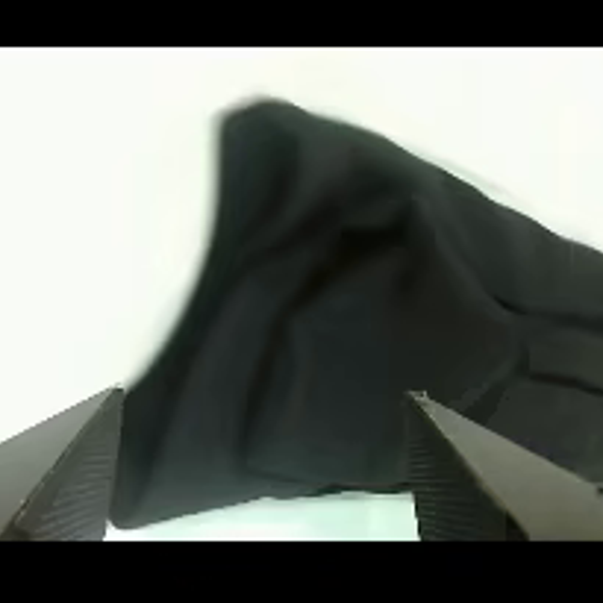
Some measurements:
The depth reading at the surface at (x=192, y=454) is 34 cm.
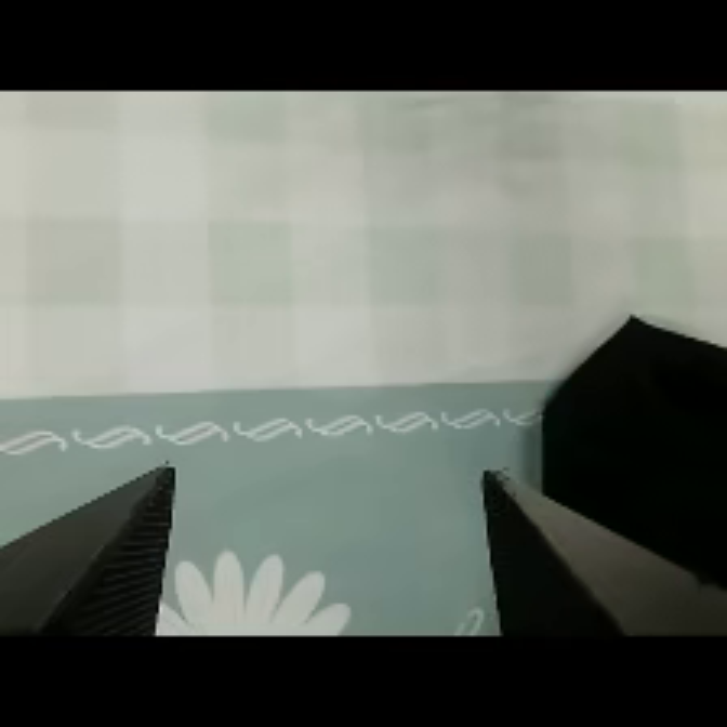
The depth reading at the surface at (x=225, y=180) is 37 cm.
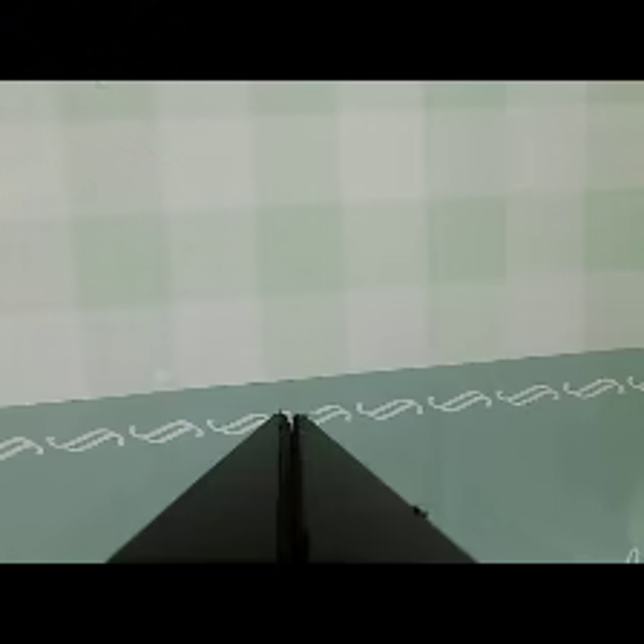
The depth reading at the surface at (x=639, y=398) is 35 cm.
